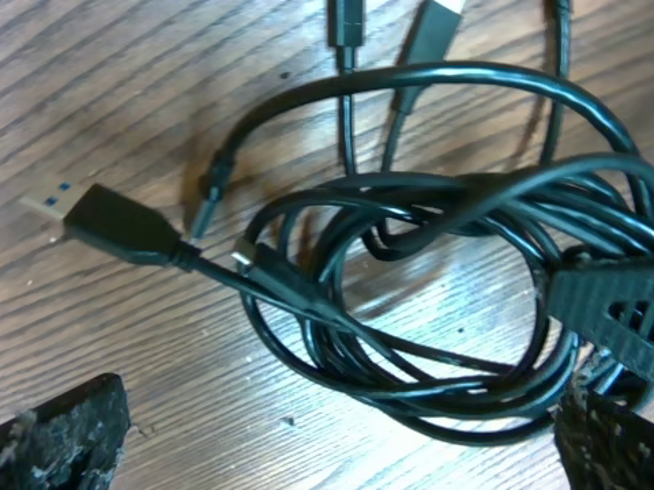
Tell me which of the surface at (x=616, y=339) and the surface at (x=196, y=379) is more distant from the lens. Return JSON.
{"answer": "surface at (x=196, y=379)"}
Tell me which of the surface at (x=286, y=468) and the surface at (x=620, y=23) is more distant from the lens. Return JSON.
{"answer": "surface at (x=286, y=468)"}
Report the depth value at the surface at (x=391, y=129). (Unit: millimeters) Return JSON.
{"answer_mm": 164}
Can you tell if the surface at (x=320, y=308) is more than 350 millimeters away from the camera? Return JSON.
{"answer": false}
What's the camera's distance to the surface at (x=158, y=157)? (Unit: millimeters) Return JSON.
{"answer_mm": 157}
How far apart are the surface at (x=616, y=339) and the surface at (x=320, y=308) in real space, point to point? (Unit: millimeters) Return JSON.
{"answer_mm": 86}
